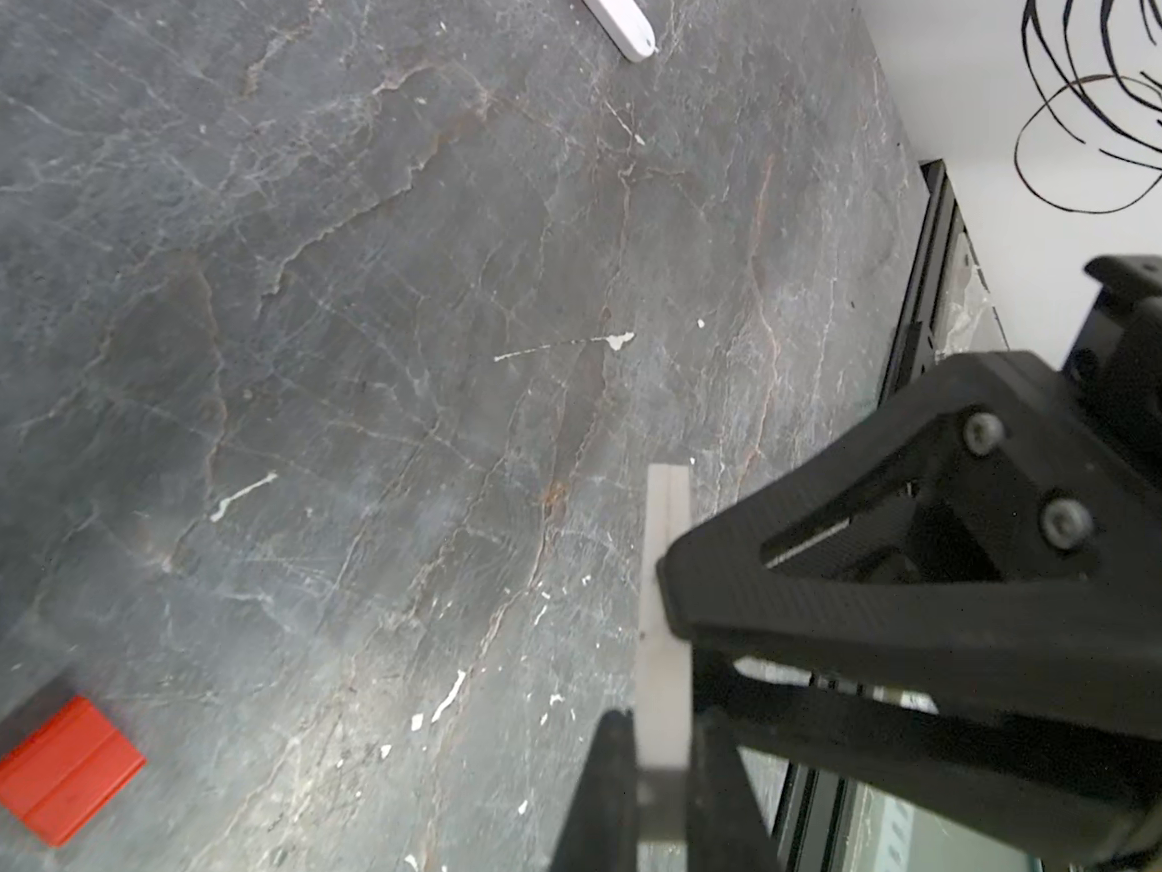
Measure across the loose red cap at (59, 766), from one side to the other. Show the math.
Real size ≈ 1.7 cm
Edges: (29, 736), (100, 807)
Apparent size = √((100 − 29)² + (807 − 736)²) = 100 px
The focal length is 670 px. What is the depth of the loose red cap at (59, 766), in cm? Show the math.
Distance = focal length × real size ÷ apparent size = 670 × 1.7 ÷ 100 = 11.4 cm
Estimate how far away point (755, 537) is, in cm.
10.8
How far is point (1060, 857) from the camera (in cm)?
11.3
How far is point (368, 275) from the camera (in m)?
0.181
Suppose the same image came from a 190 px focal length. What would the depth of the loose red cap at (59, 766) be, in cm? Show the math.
Distance = focal length × real size ÷ apparent size = 190 × 1.7 ÷ 100 = 3.2 cm
